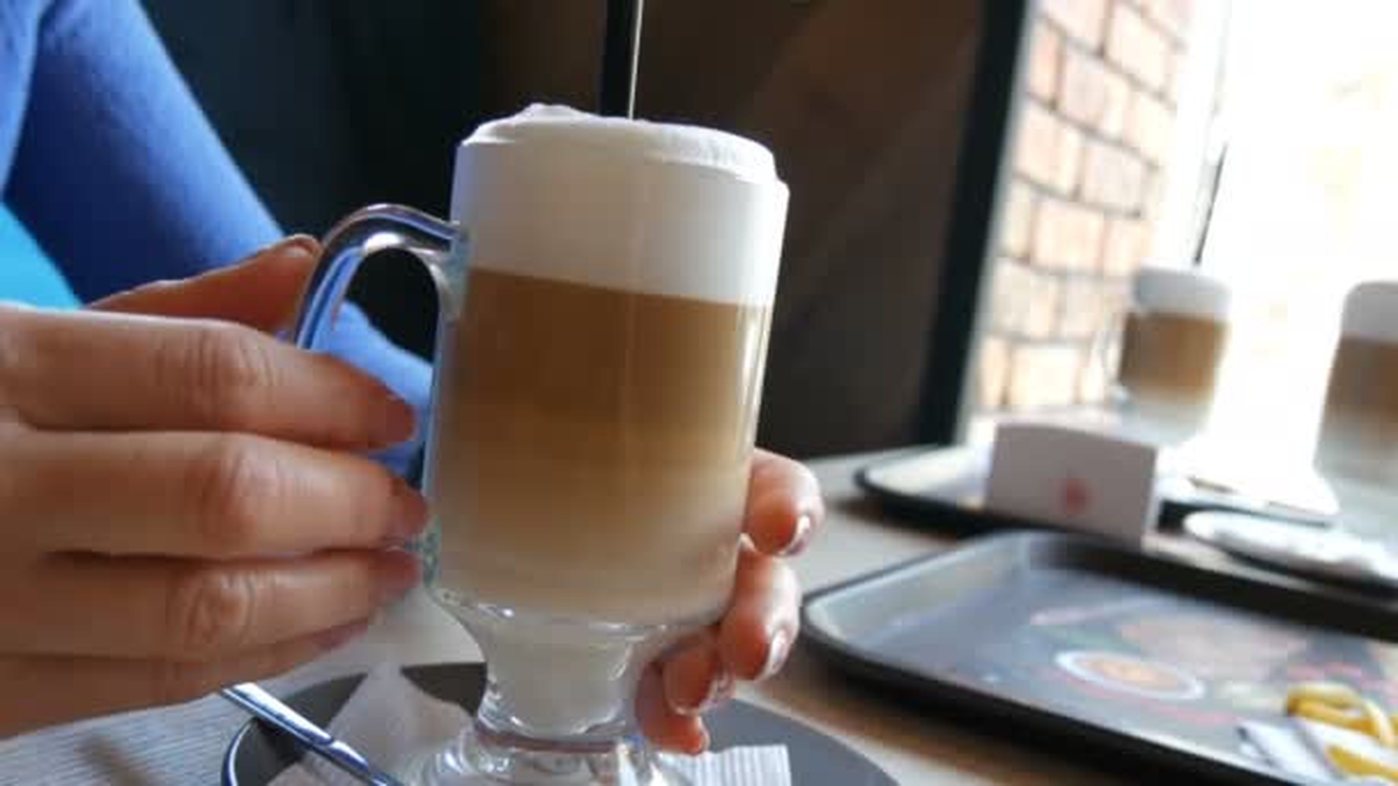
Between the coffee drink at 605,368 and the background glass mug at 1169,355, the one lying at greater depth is the background glass mug.
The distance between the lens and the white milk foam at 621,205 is three hundred eighty-seven millimetres.
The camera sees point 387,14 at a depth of one thousand one hundred fifteen millimetres.
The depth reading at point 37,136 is six hundred sixty-eight millimetres.
